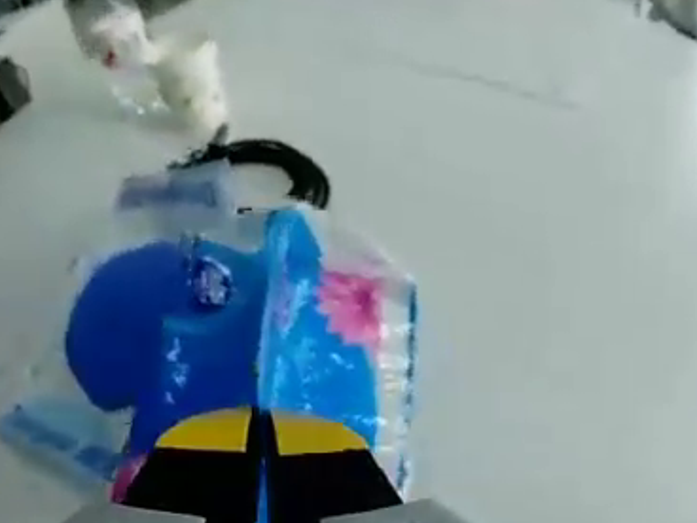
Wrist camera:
**Question:** Give me the range from the camera to the small pale cup at pixel (194, 82). [cm]
**Answer:** 30.7 centimeters

**Question:** In this picture, how far from the camera is the blue packet at pixel (309, 338) (cm)?
**Answer:** 12.6 centimeters

**Question:** What's the depth to the spot at (305, 404) (cm)?
**Answer:** 11.7 centimeters

